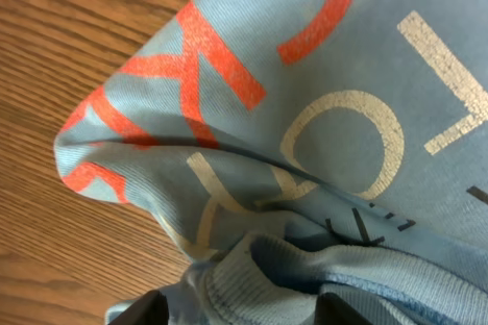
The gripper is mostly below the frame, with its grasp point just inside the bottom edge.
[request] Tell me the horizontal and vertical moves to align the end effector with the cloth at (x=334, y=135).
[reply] Right: 2.8 centimetres / up: 4.2 centimetres
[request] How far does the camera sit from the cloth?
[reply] 10.2 centimetres
